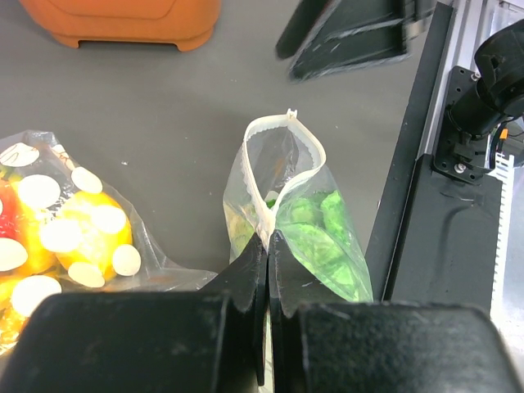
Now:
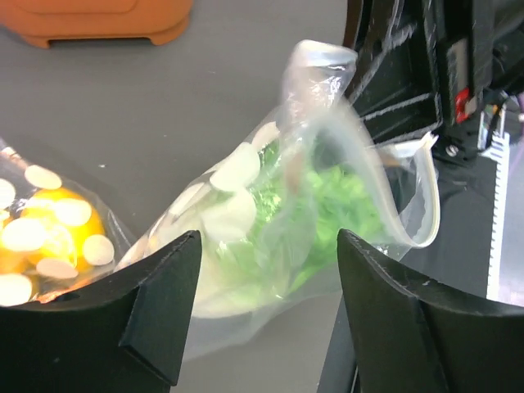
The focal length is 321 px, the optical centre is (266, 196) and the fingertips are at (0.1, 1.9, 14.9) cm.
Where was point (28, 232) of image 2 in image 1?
[66, 233]
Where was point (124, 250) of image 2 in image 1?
[149, 263]
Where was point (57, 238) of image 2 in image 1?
[91, 243]
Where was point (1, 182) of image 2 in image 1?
[46, 180]
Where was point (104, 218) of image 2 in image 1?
[134, 228]
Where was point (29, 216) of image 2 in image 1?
[70, 218]
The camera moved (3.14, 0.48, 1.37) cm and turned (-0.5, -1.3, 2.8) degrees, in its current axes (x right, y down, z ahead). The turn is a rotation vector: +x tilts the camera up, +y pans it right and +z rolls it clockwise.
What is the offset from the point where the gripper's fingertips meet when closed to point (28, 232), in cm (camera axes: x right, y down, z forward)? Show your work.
Match in image 1: (66, 233)
Lens distortion: small
Without the rotation = (66, 233) rotated by (0.5, 1.3, -2.8) degrees = (78, 239)
Parallax in x = 78 - 28 = 50 px
Pixels from centre = 78 - 266 = -188 px
Depth = (focal length · move right - pixels from centre · move ahead) / parallax = (321 · 3.14 - (-188) · 1.37) / 50 = (1007.94 - (-257.56)) / 50 = 1265.5 / 50 = 25.3 cm
Right of the camera ≈ -19.0 cm
Down from the camera ≈ 2.8 cm
Offset = (right, down, depth) - fingertips = (-19.0, 2.8, 25.3) - (0.1, 1.9, 14.9) = (-19.1, 0.9, 10.4) cm
If I closed now, would that point be between the fingertips? no
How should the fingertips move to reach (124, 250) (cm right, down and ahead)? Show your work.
Match in image 1: (149, 263)
Lens distortion: small
Without the rotation = (149, 263) rotated by (0.5, 1.3, -2.8) degrees = (161, 265)
Parallax in x = 161 - 124 = 37 px
Pixels from centre = 161 - 266 = -105 px
Depth = (focal length · move right - pixels from centre · move ahead) / parallax = (321 · 3.14 - (-105) · 1.37) / 37 = (1007.94 - (-143.85)) / 37 = 1151.79 / 37 = 31.1 cm
Right of the camera = (x - centre x) · depth / focal length = (124 - 266) · 31.1 / 321 = -13.8 cm
Down from the camera = (y - centre y) · depth / focal length = (250 - 196) · 31.1 / 321 = 5.2 cm
Offset = (right, down, depth) - fingertips = (-13.8, 5.2, 31.1) - (0.1, 1.9, 14.9) = (-13.9, 3.3, 16.2) cm
If I closed now, would that point be between the fingertips? no
